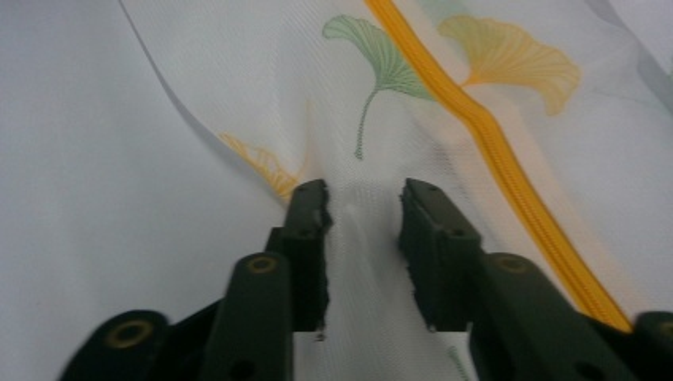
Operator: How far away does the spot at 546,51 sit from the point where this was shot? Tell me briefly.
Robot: Depth: 113 mm.
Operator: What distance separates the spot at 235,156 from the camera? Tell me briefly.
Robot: About 122 mm.
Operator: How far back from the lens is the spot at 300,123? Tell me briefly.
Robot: I'd say 113 mm.
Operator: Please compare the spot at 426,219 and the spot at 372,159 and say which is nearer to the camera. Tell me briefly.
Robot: The spot at 426,219, it seems.
